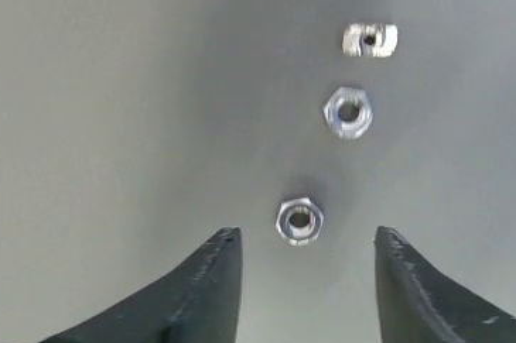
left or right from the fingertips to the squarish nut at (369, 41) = Right.
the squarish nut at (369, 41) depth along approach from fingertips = 2.0 inches.
